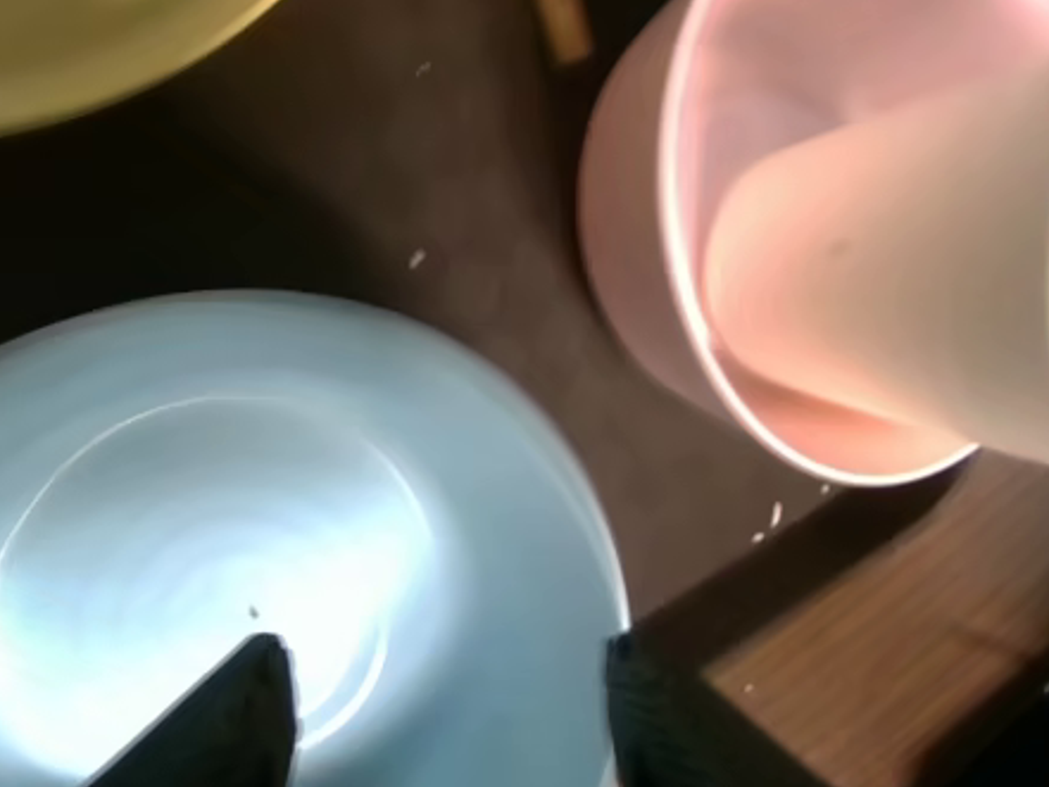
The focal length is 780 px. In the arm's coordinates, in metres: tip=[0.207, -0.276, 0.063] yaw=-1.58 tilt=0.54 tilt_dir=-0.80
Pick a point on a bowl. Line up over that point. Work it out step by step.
Bowl: at (222, 467)
Going straight down, the gripper lands at: (311, 544)
Offset right in the image ≈ -0.017 m
Offset up in the image ≈ 0.017 m
Image right, in the arm's axes = (cos(yaw), sin(yaw)) = (cos(-1.58), sin(-1.58)) = (-0.009, -1.000)
Image up, in the arm's axes = (-sin(yaw), cos(yaw)) = (1.000, -0.009)
Move = offset right × image right + offset up × image up = -0.017 × (-0.009, -1.000) + 0.017 × (1.000, -0.009) = (0.017, 0.017) m
New position = tip + move = (0.207, -0.276) + (0.017, 0.017) = (0.224, -0.259) m
Length of the move = √(0.017² + 0.017²) = 0.024 m
Lined up already (within 0.02 m)? 0.024 ≥ 0.02, so no
